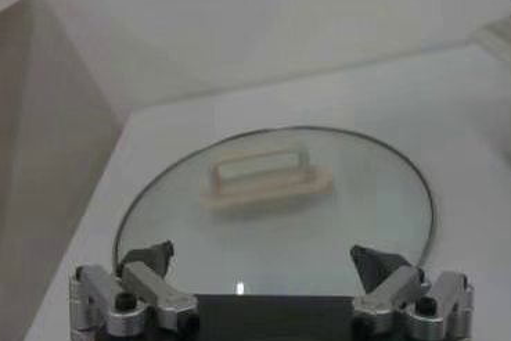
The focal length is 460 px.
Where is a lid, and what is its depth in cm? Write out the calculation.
Pixel: (263, 207)
Edge pixels: (128, 211), (434, 211)
Span in the image = 434 - 128 = 306 px
Actual span ≈ 27.8 cm
Depth = focal length · actual span / span in the image = 460 · 27.8 / 306 = 41.8 cm
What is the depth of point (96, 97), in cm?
65.7
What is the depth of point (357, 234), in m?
0.363
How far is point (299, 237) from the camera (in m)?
0.372
